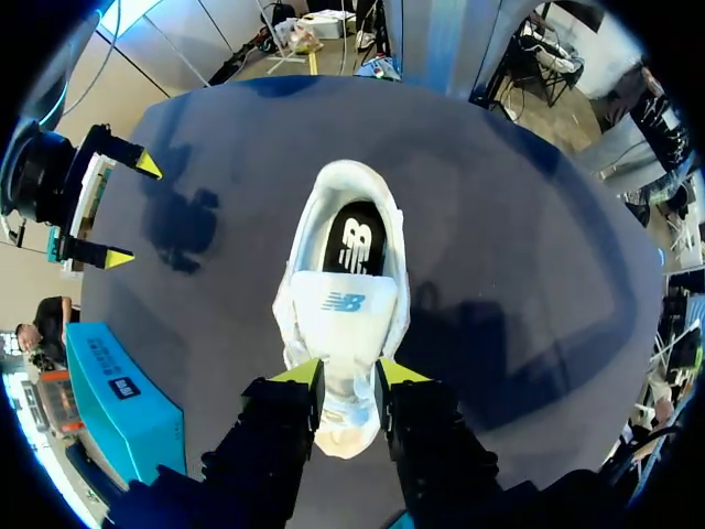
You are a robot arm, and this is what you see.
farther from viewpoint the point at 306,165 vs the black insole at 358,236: The point at 306,165.
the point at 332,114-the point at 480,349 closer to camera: The point at 480,349.
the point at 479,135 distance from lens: 10 inches.
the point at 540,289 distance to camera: 9 inches.
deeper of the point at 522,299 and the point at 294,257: The point at 522,299.
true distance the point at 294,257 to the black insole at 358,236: 3 inches.
